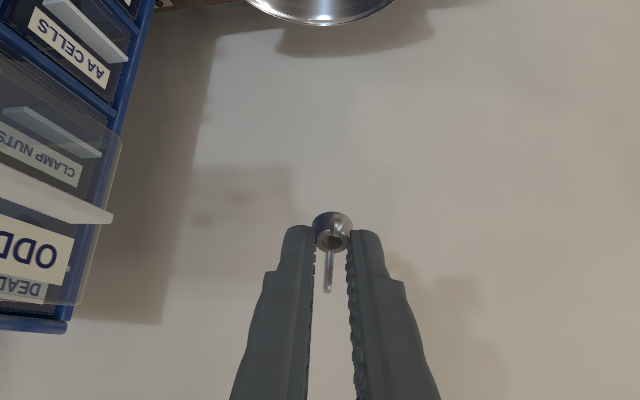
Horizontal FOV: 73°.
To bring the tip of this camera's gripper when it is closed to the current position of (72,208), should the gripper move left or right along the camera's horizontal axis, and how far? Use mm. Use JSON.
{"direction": "left", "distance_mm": 73}

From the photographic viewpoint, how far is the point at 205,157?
1.354ft

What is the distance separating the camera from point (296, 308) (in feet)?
0.362

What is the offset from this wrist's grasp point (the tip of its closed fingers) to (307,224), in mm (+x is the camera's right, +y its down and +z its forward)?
(-15, 2, 195)

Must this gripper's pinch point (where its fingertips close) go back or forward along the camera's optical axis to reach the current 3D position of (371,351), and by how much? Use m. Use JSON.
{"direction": "back", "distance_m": 0.069}

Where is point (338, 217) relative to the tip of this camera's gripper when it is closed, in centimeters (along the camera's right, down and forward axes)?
(0.2, -1.2, -2.2)

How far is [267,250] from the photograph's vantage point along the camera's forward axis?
1.191ft

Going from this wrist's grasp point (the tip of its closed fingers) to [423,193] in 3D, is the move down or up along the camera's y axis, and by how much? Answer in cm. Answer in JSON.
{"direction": "up", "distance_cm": 2.3}

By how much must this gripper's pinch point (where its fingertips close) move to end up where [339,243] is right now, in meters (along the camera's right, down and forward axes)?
(0.003, -0.002, -0.002)

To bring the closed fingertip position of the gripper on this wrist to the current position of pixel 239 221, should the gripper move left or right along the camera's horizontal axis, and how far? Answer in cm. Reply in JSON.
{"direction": "left", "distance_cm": 7.5}

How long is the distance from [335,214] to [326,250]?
0.021 meters

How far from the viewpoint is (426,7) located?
0.406m

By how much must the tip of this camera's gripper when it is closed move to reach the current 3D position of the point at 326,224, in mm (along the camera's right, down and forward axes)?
(-2, -9, -7)

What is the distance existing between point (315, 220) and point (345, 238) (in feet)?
0.045

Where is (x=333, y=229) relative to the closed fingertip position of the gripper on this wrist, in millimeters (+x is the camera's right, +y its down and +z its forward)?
(0, -9, -23)

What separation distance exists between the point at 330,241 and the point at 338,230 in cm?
2.5

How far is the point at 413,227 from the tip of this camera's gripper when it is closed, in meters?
0.184

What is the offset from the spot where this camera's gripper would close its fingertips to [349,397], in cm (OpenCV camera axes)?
(1.7, 12.2, 14.0)

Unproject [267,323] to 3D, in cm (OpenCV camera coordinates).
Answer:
(-1.3, 2.9, 10.4)

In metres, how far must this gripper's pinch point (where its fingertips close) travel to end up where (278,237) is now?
0.202
